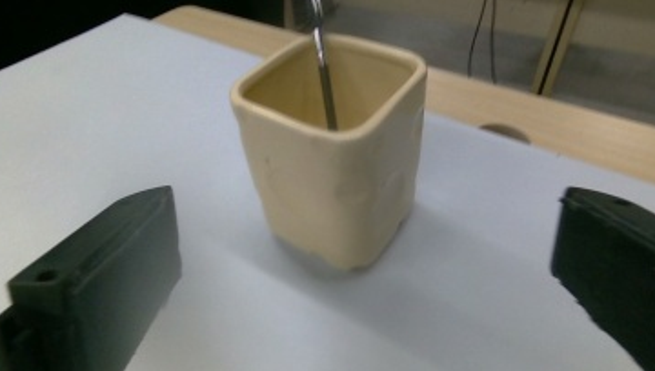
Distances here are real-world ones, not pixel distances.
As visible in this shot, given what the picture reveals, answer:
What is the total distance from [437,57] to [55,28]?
124.9 centimetres

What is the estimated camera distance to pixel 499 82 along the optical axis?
1.46 m

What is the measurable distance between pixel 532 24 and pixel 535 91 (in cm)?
24.4

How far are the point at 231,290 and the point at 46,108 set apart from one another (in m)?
0.32

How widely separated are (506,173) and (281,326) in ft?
0.63

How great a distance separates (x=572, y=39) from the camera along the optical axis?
1.24 m

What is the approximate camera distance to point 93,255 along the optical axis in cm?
6.4

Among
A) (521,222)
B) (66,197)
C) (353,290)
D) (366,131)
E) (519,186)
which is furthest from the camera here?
(66,197)

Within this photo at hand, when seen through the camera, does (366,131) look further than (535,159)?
No

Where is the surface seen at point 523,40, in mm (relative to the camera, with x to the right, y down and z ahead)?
(663, -490, 1316)

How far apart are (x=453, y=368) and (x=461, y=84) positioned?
29.9 centimetres

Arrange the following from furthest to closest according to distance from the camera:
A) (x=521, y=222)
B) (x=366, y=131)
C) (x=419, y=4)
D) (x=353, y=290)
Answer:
(x=419, y=4), (x=521, y=222), (x=353, y=290), (x=366, y=131)

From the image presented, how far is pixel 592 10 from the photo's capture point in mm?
1154

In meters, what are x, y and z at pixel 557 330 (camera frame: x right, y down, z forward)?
(0.121, 0.076, 0.209)

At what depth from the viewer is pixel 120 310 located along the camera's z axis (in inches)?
2.74

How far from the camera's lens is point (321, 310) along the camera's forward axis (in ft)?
0.75

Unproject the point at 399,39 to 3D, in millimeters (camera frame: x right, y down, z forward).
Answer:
(285, -582, 1549)

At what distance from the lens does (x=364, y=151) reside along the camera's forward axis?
0.560ft

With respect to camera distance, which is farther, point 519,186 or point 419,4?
point 419,4

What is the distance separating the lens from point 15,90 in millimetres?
437

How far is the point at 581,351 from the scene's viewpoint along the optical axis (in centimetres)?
20.1

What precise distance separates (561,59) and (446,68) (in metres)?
0.40

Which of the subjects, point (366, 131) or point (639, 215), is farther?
point (366, 131)
